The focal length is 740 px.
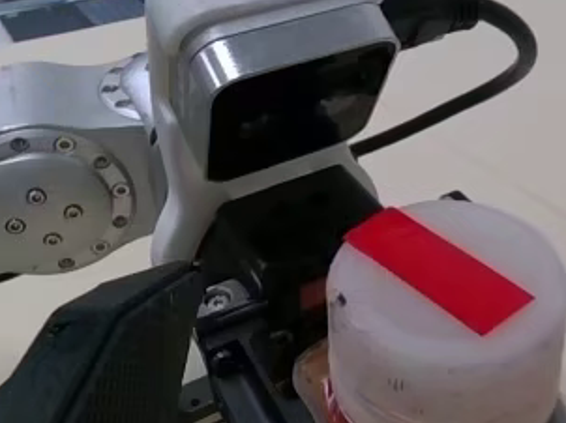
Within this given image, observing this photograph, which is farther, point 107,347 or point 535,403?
point 535,403

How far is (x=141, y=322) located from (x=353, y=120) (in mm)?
102

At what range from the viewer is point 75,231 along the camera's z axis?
24.6 centimetres

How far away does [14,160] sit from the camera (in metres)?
0.23

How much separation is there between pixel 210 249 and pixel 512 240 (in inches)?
3.40

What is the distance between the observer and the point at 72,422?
0.217 ft

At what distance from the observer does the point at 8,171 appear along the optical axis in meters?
0.23

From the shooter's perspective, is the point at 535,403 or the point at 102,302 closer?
the point at 102,302

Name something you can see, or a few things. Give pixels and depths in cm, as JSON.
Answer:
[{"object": "white cap", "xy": [448, 392], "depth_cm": 11.1}]

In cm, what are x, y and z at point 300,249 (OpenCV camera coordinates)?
(0.5, 0.9, 17.3)

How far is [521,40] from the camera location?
0.687 ft

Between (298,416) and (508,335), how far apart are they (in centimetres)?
5.6

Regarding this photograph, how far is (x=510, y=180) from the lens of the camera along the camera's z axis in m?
0.45

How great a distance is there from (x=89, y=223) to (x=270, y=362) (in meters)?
0.10

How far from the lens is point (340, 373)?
0.13 meters

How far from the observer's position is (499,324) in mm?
113

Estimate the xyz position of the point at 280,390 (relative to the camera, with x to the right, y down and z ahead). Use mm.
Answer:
(0, 38, 159)
